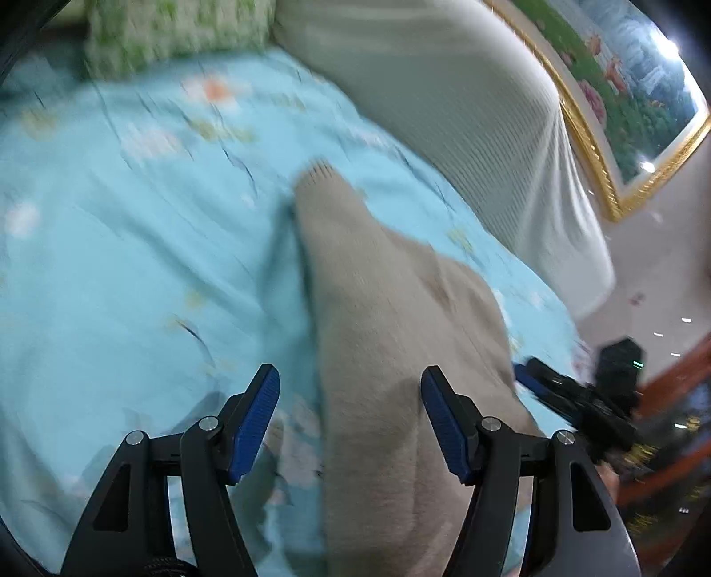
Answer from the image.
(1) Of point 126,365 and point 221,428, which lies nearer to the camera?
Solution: point 221,428
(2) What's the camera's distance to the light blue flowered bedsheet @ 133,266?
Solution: 11.7 cm
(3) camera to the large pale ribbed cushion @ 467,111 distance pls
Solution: 35.6 cm
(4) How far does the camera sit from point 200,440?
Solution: 6.2 cm
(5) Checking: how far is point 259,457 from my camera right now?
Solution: 12.2 cm
